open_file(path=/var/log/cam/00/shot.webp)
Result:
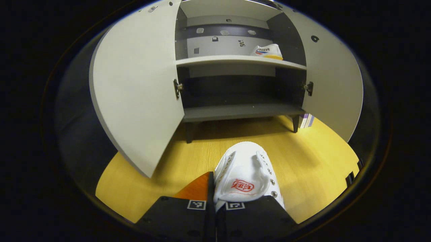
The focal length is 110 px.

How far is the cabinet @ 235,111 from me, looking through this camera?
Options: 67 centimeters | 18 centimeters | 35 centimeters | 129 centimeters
35 centimeters
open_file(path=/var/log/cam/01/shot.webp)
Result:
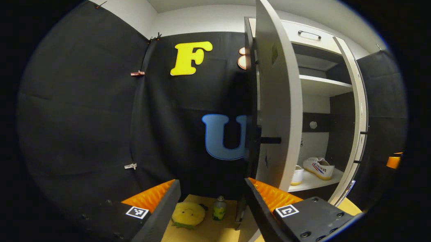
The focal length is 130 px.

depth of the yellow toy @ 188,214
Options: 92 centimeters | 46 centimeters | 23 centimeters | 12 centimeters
46 centimeters
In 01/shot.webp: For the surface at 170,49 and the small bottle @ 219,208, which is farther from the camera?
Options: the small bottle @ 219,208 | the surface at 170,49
the surface at 170,49
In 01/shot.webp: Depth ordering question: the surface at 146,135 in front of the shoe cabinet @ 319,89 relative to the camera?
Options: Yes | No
No
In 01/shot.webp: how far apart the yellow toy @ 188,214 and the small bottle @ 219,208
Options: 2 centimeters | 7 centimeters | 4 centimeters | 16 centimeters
16 centimeters
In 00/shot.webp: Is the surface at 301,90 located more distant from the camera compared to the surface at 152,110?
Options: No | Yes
Yes
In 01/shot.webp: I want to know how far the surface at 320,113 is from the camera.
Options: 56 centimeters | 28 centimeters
56 centimeters
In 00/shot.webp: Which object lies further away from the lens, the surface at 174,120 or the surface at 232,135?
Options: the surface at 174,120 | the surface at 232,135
the surface at 232,135
